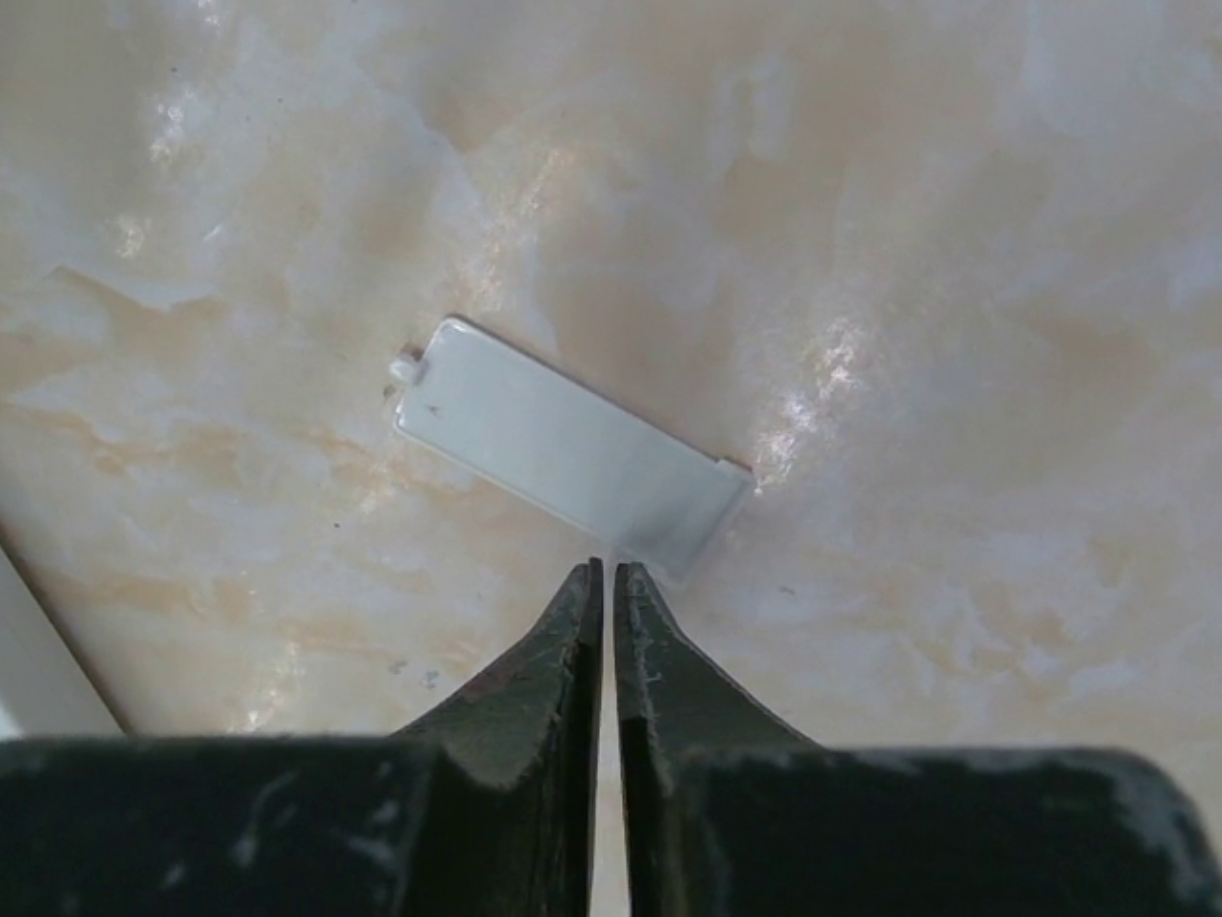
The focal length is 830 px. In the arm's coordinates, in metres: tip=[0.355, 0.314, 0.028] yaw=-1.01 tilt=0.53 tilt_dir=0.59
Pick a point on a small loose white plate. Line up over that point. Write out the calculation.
Small loose white plate: at (564, 444)
Where the gripper would land: (610, 556)
Error right in the picture ≈ -0.008 m
Error up in the picture ≈ 0.023 m
Picture right, in the arm's axes = (cos(yaw), sin(yaw)) = (cos(-1.01), sin(-1.01)) = (0.532, -0.847)
Picture up, in the arm's axes = (-sin(yaw), cos(yaw)) = (0.847, 0.532)
Move = error right × picture right + error up × picture up = -0.008 × (0.532, -0.847) + 0.023 × (0.847, 0.532) = (0.015, 0.019) m
Target = tip + move = (0.355, 0.314) + (0.015, 0.019) = (0.370, 0.333) m
Length of the move = √(0.015² + 0.019²) = 0.024 m
Lined up before the move (within 0.02 m)? 0.024 ≥ 0.02, so no
